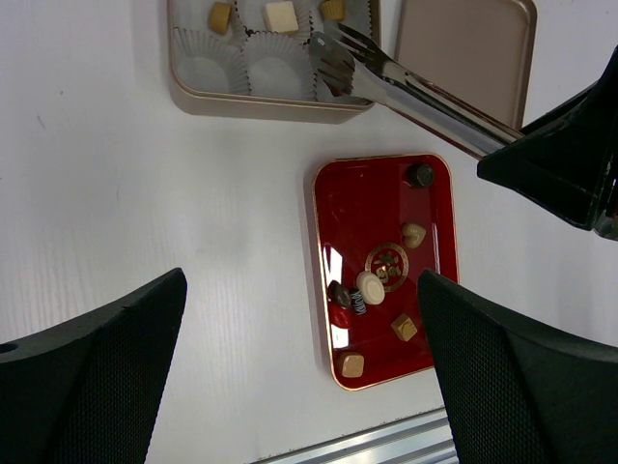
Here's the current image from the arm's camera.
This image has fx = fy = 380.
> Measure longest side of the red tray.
0.240 m
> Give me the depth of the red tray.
0.408 m
